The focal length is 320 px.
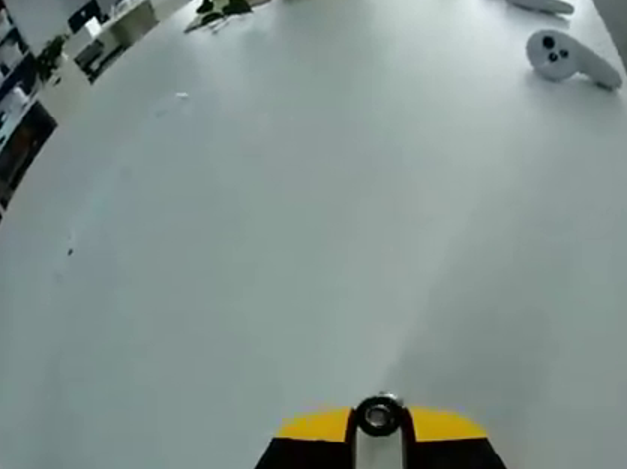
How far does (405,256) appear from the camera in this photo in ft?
0.674

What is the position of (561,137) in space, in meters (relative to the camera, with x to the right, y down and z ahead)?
(0.224, -0.101, 0.220)

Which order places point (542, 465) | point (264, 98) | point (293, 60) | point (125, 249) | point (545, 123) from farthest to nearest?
point (293, 60)
point (264, 98)
point (125, 249)
point (545, 123)
point (542, 465)

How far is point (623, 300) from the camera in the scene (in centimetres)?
14.2

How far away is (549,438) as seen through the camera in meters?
0.122

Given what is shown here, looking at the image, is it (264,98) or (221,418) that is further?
(264,98)

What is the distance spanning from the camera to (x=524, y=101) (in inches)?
9.89

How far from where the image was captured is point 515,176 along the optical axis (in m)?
0.213

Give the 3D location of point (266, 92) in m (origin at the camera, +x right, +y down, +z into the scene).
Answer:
(-0.061, -0.166, 0.344)

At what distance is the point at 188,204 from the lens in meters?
0.286

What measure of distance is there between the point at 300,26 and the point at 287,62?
4.89 inches

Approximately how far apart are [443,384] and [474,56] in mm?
357

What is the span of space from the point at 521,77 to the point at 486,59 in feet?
0.160

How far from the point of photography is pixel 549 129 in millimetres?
228

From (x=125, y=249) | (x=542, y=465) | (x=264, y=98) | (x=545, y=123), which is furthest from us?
(x=264, y=98)

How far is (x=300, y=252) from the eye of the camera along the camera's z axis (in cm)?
22.8

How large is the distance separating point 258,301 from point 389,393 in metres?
0.108

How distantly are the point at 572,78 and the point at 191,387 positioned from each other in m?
0.505

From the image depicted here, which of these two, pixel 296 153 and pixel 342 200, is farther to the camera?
pixel 296 153

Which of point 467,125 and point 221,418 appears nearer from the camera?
point 221,418

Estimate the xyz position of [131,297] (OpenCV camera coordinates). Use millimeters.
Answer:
(-172, 51, 256)

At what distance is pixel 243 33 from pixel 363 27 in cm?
22.2

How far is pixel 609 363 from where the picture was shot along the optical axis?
5.03 inches
